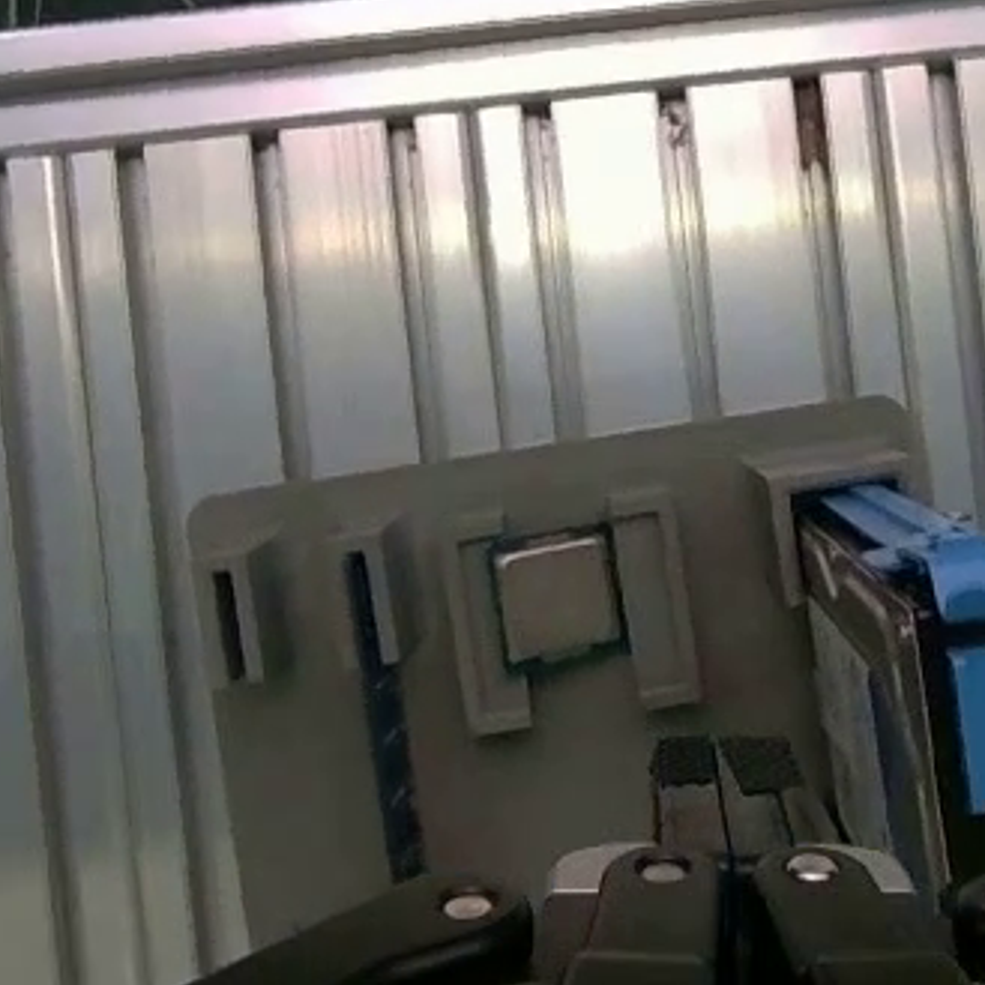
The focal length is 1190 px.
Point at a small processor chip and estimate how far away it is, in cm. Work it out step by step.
Pixel: (558, 597)
Edge pixels: (548, 540), (566, 658)
Apparent size = √((566 - 548)² + (658 - 540)²) = 119 px
Actual size ≈ 3.3 cm
Depth = focal length · actual size / apparent size = 1190 · 3.3 / 119 = 33.0 cm
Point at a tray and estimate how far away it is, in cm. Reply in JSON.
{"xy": [588, 471], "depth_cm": 33.7}
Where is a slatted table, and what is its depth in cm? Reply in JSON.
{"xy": [49, 381], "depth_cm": 34.4}
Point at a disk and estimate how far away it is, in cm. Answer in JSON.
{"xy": [893, 687], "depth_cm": 20.8}
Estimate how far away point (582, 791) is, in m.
0.33
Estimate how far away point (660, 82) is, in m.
0.35
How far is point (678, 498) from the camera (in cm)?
33.6
